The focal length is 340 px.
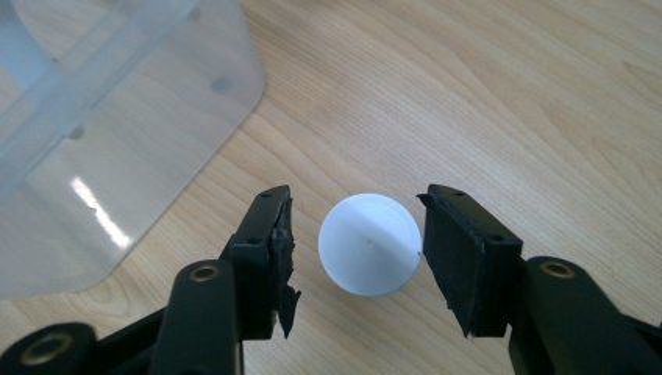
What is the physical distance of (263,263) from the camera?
71mm

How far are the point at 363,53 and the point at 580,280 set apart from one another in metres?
0.182

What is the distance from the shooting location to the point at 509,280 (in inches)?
2.76

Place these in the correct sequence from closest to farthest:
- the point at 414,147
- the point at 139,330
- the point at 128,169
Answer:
the point at 139,330
the point at 128,169
the point at 414,147

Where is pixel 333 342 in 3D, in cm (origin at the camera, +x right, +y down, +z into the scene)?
(0.1, 7.9, 17.1)

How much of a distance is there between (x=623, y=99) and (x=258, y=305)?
239mm

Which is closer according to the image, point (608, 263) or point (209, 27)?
point (209, 27)

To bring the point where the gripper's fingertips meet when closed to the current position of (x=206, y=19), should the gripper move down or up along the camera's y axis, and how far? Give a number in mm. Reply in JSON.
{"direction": "up", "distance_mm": 72}

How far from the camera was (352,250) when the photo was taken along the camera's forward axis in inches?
5.09

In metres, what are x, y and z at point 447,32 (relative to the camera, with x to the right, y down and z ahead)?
(0.074, -0.098, 0.213)

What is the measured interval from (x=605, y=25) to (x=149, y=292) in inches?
12.33

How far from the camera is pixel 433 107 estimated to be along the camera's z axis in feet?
0.660

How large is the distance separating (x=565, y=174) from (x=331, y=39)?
15.9 cm

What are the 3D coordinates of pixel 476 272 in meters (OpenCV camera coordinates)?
(0.031, 0.018, 0.071)

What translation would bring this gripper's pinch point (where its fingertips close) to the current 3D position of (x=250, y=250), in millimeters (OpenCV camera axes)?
(-25, 7, -42)

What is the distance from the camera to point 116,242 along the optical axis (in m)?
0.173

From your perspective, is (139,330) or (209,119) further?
(209,119)

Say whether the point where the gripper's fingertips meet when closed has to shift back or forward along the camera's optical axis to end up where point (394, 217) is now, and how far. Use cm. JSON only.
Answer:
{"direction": "forward", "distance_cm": 1.9}

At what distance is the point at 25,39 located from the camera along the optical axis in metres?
0.090

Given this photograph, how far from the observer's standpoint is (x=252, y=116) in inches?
8.07

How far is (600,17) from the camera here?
0.212 meters

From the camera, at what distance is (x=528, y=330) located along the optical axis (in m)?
0.064

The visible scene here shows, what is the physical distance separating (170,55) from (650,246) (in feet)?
0.813

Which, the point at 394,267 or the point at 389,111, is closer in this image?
the point at 394,267

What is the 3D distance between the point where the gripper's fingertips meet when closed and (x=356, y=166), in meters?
0.084

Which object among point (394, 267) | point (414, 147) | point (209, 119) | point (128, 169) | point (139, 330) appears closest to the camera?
point (139, 330)
